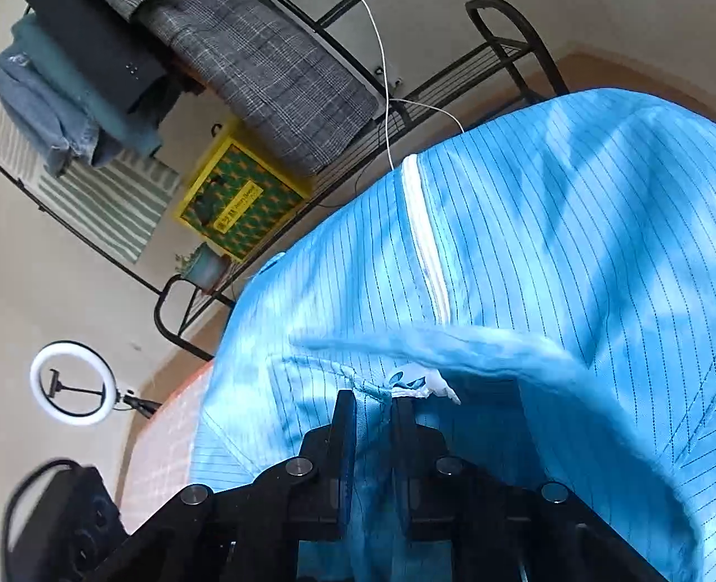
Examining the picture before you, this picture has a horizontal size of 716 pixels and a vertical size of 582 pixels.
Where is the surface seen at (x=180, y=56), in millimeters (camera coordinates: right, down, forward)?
(-312, -414, 438)

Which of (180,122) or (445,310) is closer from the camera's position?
(445,310)

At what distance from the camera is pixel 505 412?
0.098 meters

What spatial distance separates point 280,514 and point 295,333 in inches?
4.08

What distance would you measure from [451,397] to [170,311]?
2034 mm

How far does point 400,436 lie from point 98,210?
120.7cm

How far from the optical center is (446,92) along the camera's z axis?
0.725 meters

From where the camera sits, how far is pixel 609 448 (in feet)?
0.232

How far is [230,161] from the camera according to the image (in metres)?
0.746

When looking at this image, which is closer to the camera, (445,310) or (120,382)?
(445,310)

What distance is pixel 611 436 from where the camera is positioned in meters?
0.071

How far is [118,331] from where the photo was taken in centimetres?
196.3

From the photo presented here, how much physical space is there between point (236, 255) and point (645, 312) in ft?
3.285

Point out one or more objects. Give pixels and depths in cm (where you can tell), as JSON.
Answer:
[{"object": "black metal rack", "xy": [503, 48], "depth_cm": 67.0}, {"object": "ring light", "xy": [74, 382]}, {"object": "white zipper", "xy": [425, 243], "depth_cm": 13.4}, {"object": "white cable", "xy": [387, 98]}, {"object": "yellow box", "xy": [235, 199], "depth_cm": 82.4}]

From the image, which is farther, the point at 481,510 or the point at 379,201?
the point at 379,201

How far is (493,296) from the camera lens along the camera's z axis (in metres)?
0.111

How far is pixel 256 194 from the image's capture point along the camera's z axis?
0.815m

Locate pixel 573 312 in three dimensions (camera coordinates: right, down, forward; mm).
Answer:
(67, 6, 92)
